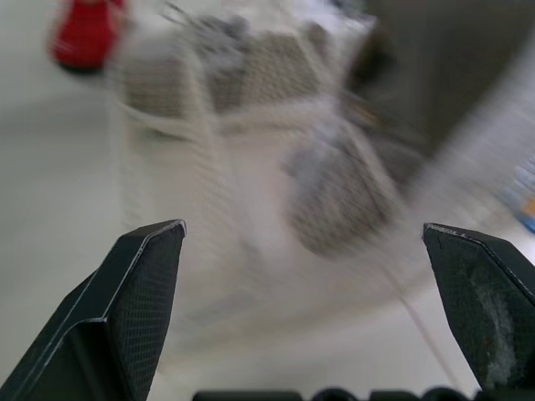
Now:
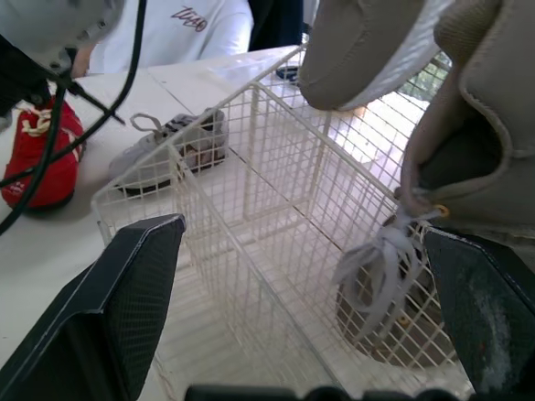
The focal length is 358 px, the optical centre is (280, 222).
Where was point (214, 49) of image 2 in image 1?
out of view
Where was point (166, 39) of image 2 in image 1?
out of view
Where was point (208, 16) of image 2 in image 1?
out of view
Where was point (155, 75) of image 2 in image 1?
out of view
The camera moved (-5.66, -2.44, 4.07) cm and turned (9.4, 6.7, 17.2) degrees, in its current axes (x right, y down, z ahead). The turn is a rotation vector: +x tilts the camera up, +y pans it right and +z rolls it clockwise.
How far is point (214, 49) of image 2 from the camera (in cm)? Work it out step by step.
Match in image 1: out of view, so can't triangulate
Depth ≈ 83.8 cm
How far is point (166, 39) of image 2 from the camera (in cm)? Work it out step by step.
Match in image 1: out of view, so can't triangulate
Depth ≈ 81.1 cm
